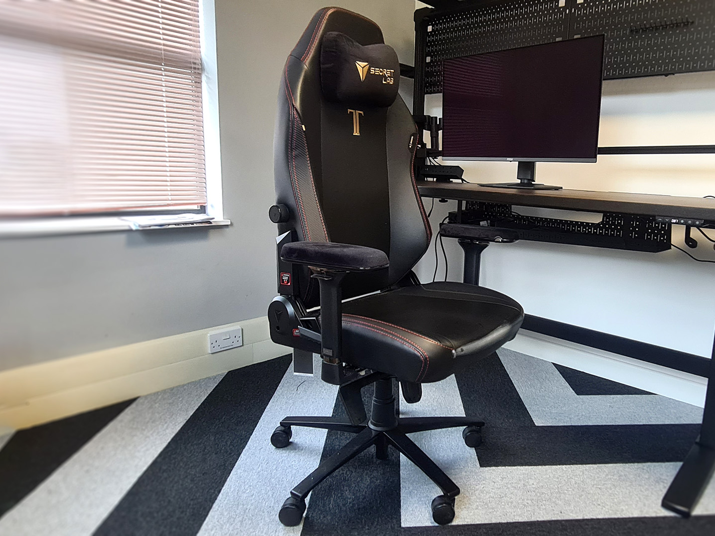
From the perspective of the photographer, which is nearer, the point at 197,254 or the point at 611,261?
the point at 197,254

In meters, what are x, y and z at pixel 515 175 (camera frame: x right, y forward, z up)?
(0.75, 2.27, 0.44)

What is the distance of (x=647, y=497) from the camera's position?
0.98 m

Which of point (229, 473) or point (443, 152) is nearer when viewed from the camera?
point (229, 473)

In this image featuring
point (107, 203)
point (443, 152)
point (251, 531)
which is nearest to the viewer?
point (107, 203)

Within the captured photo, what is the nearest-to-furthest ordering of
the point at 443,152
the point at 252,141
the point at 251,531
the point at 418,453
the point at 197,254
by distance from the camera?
the point at 197,254 < the point at 251,531 < the point at 418,453 < the point at 252,141 < the point at 443,152

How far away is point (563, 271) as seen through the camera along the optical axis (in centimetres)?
222

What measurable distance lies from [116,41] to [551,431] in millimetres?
1737

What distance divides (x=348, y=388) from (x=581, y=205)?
36.9 inches

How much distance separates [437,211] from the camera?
2571 millimetres

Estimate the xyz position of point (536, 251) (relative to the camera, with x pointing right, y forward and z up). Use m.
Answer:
(0.86, 2.31, 0.08)

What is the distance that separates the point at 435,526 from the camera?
4.07ft

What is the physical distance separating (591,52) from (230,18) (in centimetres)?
126

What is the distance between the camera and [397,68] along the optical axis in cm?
143

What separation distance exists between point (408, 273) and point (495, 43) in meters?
1.17

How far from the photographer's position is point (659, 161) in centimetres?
166

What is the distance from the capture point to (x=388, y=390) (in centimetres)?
146

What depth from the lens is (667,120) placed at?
155 centimetres

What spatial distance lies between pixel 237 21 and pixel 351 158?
0.77 m

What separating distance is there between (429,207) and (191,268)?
6.64 feet

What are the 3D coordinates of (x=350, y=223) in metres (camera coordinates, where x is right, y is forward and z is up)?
(-0.02, 1.44, 0.14)

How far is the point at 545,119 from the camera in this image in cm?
182

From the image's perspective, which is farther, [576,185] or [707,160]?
[576,185]
